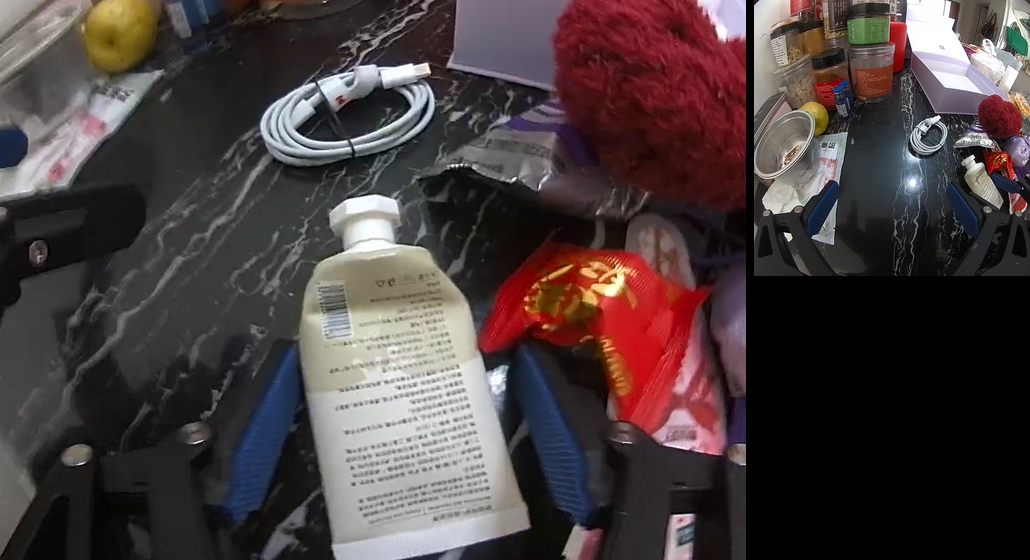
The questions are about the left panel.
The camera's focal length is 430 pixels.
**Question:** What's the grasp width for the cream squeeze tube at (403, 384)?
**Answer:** Approximately 2 inches.

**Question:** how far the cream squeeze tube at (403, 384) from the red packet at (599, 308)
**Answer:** Approximately 2 inches.

